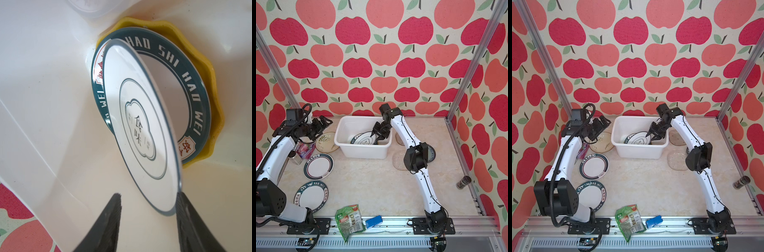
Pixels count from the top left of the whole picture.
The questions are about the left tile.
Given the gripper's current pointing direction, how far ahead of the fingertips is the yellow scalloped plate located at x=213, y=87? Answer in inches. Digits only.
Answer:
2.8
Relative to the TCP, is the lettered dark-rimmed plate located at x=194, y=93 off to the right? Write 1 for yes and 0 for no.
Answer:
1
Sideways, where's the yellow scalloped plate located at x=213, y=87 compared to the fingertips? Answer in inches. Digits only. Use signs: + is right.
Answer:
+2.4
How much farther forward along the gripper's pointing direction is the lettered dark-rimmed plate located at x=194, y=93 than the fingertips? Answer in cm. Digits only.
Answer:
6.7
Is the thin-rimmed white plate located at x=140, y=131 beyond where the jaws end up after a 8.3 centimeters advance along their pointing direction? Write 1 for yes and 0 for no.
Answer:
0
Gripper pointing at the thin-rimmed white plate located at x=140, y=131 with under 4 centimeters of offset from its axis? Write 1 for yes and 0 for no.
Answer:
1
